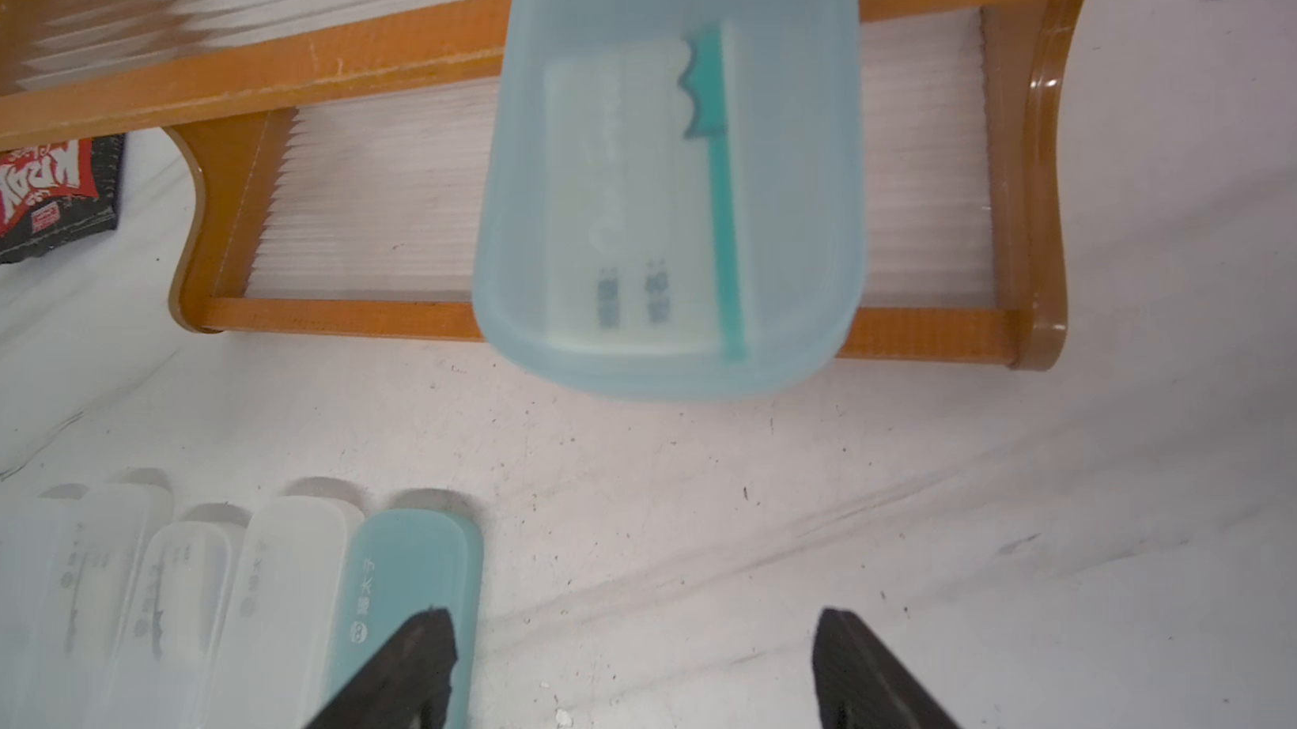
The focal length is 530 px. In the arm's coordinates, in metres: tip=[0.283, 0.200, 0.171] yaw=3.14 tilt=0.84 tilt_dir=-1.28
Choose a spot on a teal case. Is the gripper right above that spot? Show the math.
Teal case: at (674, 134)
Going straight down, the gripper lands at: (748, 576)
Error right in the image ≈ 0.012 m, after correcting for the viewing angle (in raw pixels, the point is left of the landing spot)
Error up in the image ≈ 0.086 m
Image right, in the arm's axes = (cos(yaw), sin(yaw)) = (cos(3.14), sin(3.14)) = (-1.000, 0.002)
Image up, in the arm's axes = (-sin(yaw), cos(yaw)) = (-0.002, -1.000)
Move = error right · image right + error up · image up = 0.012 · (-1.000, 0.002) + 0.086 · (-0.002, -1.000) = (-0.012, -0.086) m
New position = tip + move = (0.283, 0.200) + (-0.012, -0.086) = (0.271, 0.114) m
Length of the move = √((-0.012)² + (-0.086)²) = 0.087 m
Lined up (within 0.02 m)? 0.087 ≥ 0.02, so no
